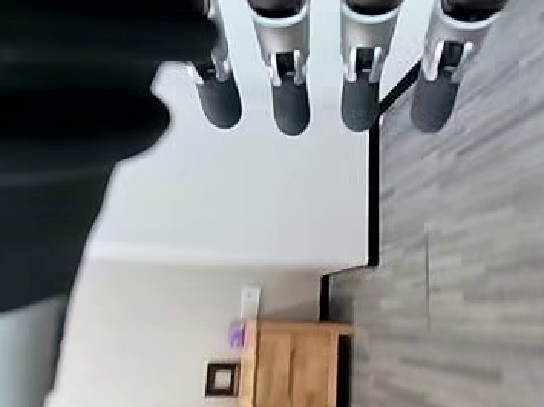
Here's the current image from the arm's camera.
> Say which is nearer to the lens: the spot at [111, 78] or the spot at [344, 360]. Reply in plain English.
the spot at [111, 78]
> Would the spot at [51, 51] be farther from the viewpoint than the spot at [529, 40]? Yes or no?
no
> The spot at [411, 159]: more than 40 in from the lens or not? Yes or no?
yes
